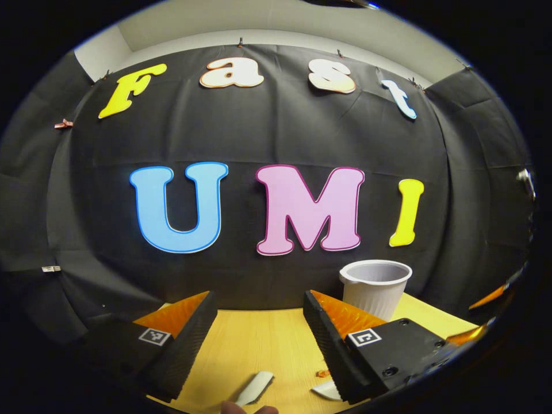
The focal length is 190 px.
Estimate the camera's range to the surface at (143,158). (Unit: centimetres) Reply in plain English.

In this image, the depth of the surface at (143,158) is roughly 46.0 cm.

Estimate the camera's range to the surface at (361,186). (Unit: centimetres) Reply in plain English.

In this image, the depth of the surface at (361,186) is roughly 56.5 cm.

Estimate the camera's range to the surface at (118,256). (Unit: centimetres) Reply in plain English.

In this image, the depth of the surface at (118,256) is roughly 47.1 cm.

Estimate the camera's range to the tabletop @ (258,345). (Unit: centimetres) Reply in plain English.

In this image, the depth of the tabletop @ (258,345) is roughly 40.8 cm.

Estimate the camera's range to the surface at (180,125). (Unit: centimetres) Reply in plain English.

In this image, the depth of the surface at (180,125) is roughly 46.9 cm.

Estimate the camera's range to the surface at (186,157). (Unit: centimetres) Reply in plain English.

In this image, the depth of the surface at (186,157) is roughly 48.4 cm.

